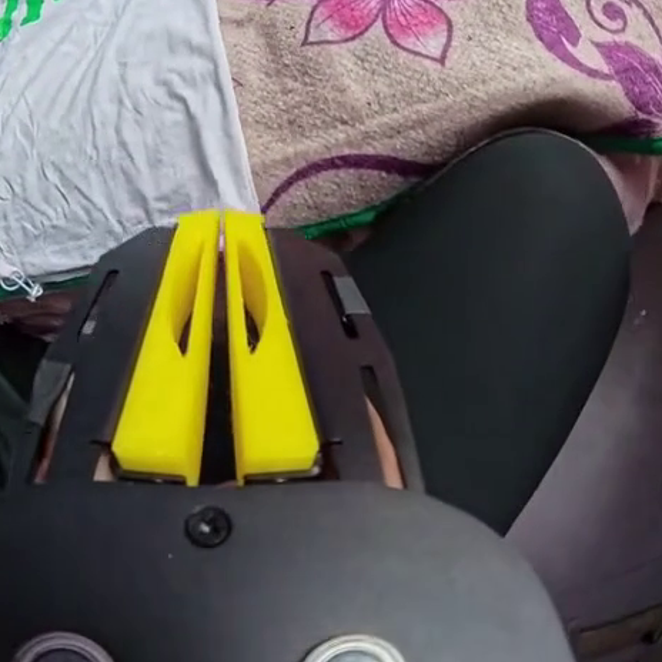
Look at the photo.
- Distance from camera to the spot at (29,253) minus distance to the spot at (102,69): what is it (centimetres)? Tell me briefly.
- Around 5.5 centimeters deeper.
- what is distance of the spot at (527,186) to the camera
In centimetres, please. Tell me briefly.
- 20.6 centimeters or so.
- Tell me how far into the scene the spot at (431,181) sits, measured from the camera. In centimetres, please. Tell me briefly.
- 24.9 centimeters from the camera.
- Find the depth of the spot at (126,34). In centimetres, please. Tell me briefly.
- Estimated at 25.3 centimeters.
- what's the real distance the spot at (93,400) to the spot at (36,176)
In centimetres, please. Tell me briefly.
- Around 34.8 centimeters.
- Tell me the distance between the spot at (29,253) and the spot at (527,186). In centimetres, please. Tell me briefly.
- Approximately 41.4 centimeters.
